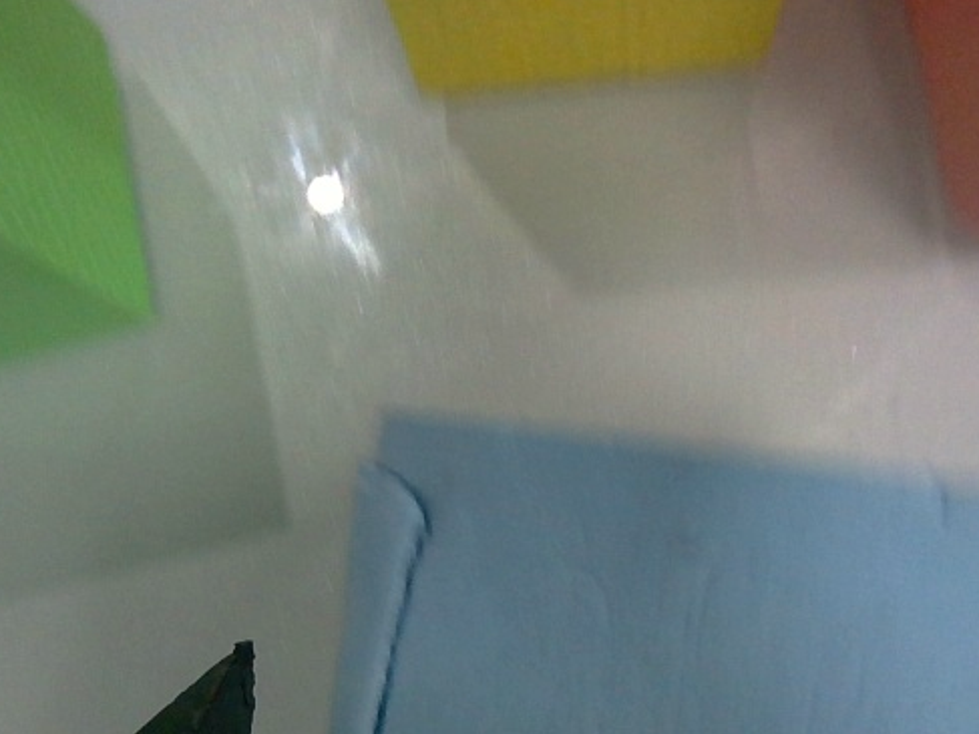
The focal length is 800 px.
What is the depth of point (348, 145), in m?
0.152
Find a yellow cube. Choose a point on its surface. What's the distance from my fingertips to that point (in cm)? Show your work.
Where the fingertips would meet: pixel (550, 666), depth ≈ 10.0 cm
Yellow cube: pixel (471, 43), depth ≈ 13.1 cm
Ahead = object depth - fingertip depth = 13.1 - 10.0 = 3.1 cm
Right of the fingertips ≈ -1.0 cm
Down from the fingertips ≈ -9.6 cm
Straight-line distance = √(ahead² + right² + down²) = √(3.1² + (-1.0)² + (-9.6)²) = 10.1 cm
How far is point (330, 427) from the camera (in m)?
0.147
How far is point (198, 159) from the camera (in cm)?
15.6
